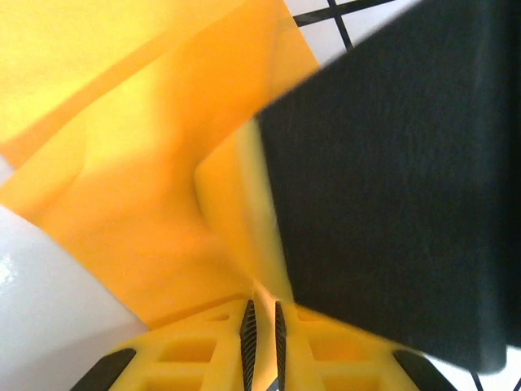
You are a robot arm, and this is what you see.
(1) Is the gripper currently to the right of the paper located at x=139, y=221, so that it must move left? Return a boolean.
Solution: true
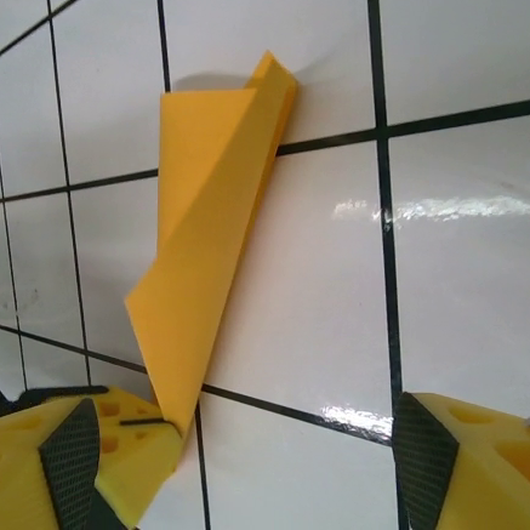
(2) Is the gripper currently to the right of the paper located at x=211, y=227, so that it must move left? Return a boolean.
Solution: true
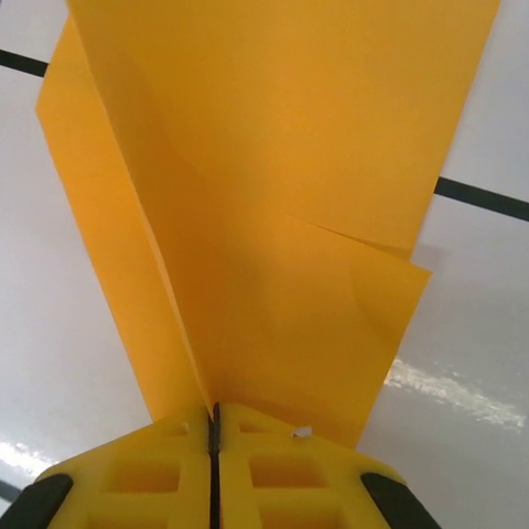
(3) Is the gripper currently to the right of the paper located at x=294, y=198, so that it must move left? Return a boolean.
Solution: false
